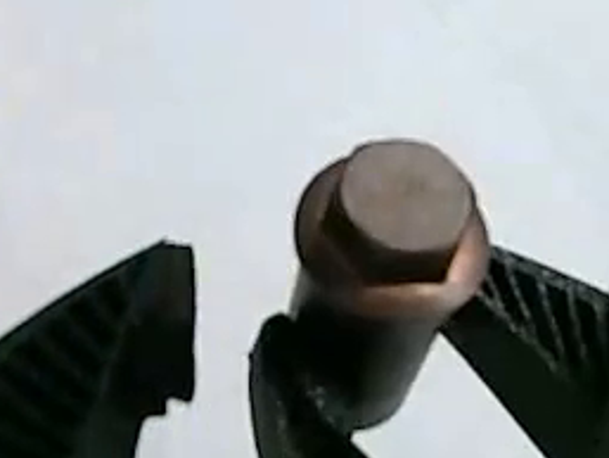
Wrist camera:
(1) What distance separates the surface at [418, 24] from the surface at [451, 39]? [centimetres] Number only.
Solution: 1.1
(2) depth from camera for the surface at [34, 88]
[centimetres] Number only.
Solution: 28.2
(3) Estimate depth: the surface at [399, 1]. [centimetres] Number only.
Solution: 32.1
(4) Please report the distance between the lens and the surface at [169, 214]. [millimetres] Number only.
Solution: 270
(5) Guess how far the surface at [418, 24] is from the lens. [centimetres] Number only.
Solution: 31.7
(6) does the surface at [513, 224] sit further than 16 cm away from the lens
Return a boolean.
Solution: true
